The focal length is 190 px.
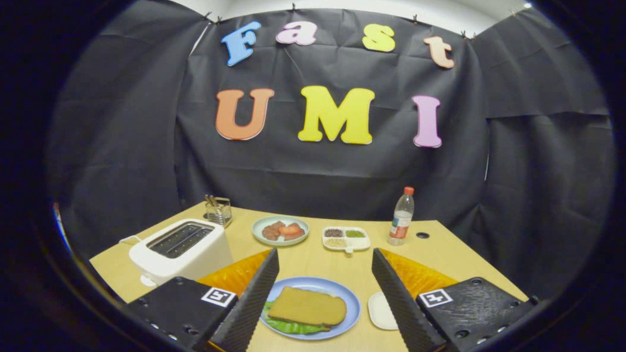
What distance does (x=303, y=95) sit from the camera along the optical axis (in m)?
0.862

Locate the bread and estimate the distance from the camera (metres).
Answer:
[307, 306], 0.286 metres

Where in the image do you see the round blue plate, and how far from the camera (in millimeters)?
[352,306], 293 millimeters

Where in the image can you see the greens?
(290, 324)

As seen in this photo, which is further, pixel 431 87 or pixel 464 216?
pixel 464 216

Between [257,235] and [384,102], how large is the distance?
0.865m

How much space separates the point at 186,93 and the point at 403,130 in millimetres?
1214

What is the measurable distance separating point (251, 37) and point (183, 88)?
0.521 meters

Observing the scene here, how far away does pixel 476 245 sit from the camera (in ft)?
2.358

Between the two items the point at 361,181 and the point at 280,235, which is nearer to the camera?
the point at 280,235

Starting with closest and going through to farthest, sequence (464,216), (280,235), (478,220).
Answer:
(280,235) < (478,220) < (464,216)

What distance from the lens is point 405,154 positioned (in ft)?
2.800

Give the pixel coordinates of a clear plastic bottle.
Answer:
[401,217]

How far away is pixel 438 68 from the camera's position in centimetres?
72.9

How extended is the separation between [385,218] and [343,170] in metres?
0.364

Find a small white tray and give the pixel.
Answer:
(380, 311)

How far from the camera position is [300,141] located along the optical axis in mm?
903

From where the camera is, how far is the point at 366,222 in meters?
0.790

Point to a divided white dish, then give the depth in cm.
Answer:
[346,238], 62.6 cm

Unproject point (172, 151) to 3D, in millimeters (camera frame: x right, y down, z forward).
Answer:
(-781, -137, 828)

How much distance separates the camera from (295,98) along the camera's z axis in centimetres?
86.9

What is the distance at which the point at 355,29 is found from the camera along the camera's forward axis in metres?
0.750

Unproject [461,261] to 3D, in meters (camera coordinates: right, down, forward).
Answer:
(0.459, 0.324, 0.410)
